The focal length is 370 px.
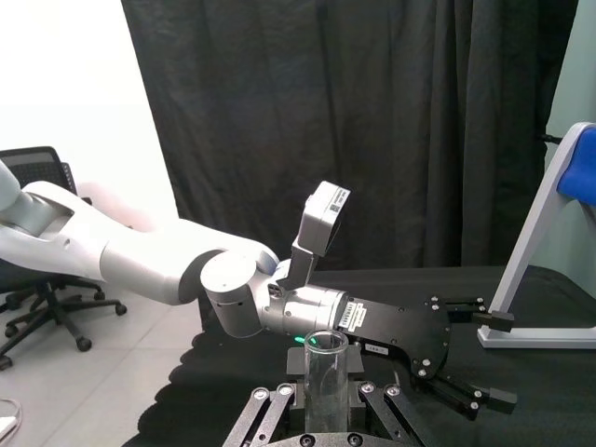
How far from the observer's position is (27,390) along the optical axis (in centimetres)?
153.4

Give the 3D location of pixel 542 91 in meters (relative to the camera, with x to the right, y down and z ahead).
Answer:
(0.601, -0.344, 0.906)

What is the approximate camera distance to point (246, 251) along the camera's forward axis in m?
0.40

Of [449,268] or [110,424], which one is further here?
[110,424]

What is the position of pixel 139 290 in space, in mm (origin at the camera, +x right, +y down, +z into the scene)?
(-186, 70, 419)

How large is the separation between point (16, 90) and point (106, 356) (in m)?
1.67

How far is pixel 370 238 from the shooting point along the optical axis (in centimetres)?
122.6

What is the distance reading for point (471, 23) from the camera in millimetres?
729

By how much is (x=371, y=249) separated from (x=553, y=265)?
0.55 metres

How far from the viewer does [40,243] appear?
17.47 inches

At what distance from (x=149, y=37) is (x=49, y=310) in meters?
1.54

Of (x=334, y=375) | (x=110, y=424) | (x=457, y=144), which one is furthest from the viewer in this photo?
(x=110, y=424)

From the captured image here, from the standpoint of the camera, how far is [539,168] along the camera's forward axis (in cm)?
79.6

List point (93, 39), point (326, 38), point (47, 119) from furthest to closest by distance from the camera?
point (47, 119) > point (93, 39) > point (326, 38)

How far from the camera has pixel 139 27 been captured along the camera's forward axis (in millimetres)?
1177

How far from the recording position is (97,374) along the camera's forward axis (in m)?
1.59

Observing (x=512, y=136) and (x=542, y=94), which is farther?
(x=542, y=94)

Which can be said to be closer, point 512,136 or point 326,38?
point 512,136

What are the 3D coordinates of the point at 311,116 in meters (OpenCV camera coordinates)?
(0.031, -0.350, 1.138)

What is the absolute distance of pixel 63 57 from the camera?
6.605ft

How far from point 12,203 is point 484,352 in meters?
0.62

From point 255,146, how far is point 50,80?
5.384 feet

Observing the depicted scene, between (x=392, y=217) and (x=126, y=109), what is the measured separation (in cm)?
167.9
